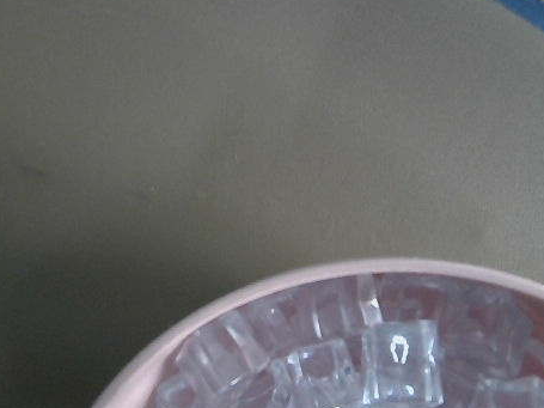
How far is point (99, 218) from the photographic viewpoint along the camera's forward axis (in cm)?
24.7

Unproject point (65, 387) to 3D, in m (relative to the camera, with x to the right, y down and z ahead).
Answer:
(-0.095, 0.084, 0.256)

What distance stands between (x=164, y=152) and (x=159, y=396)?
10.2 cm

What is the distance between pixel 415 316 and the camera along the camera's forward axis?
0.587ft

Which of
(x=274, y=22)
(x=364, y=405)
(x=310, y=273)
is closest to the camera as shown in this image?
(x=310, y=273)

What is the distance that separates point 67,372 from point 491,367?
0.18 metres

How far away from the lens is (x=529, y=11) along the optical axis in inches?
9.02

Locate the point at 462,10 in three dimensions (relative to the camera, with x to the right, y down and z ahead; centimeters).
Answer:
(8.0, -8.1, 23.0)

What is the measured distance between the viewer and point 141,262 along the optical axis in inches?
9.77

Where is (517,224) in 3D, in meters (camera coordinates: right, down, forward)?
(0.106, 0.009, 0.238)

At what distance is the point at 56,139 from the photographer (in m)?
0.24

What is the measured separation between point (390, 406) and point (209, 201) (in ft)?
0.38

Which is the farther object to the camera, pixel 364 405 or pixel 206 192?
pixel 206 192

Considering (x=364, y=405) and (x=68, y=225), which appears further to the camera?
(x=68, y=225)

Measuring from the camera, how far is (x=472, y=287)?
177mm

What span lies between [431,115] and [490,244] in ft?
0.20

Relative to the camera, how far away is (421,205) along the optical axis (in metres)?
0.24

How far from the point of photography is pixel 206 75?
23.8 centimetres

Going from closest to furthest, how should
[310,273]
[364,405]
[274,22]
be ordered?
1. [310,273]
2. [364,405]
3. [274,22]

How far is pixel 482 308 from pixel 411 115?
0.304 ft

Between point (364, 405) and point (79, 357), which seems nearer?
point (364, 405)

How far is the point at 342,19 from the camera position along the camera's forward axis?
23.3 cm

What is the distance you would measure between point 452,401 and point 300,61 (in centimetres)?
14.5
